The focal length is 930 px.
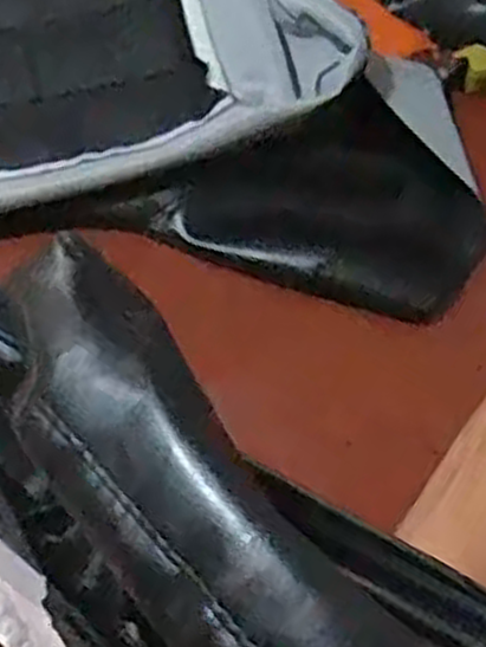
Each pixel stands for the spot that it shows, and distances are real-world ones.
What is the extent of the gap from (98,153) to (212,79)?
0.125 metres

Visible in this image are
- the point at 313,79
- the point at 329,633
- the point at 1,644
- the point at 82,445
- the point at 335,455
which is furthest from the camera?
the point at 313,79

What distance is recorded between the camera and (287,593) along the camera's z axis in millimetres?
288

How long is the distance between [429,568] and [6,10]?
2.418 ft

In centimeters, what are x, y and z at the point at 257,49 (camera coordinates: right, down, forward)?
(1.3, -26.2, 90.6)

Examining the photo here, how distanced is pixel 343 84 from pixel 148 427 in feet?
1.838

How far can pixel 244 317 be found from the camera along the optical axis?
0.806 m

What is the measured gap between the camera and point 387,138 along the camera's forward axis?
0.834 meters

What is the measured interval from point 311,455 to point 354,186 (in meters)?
0.245

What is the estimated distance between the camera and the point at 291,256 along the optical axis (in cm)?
82.6

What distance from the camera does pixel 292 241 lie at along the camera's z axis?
85.5 centimetres

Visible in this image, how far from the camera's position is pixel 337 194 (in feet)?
2.759

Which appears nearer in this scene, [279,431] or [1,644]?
[1,644]

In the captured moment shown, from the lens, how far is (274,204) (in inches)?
33.35

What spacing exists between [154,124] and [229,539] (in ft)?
2.053

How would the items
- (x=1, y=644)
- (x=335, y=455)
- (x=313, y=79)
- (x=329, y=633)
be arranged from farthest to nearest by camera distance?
(x=313, y=79), (x=335, y=455), (x=1, y=644), (x=329, y=633)

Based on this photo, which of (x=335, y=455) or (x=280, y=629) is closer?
(x=280, y=629)

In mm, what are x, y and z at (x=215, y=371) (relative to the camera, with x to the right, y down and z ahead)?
(-23, 41, 780)

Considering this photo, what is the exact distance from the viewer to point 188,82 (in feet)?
2.837

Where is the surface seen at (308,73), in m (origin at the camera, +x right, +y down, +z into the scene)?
(0.059, -0.229, 0.874)

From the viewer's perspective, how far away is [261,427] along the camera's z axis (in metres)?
0.772

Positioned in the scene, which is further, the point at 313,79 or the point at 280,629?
the point at 313,79

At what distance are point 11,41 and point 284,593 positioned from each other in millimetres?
739
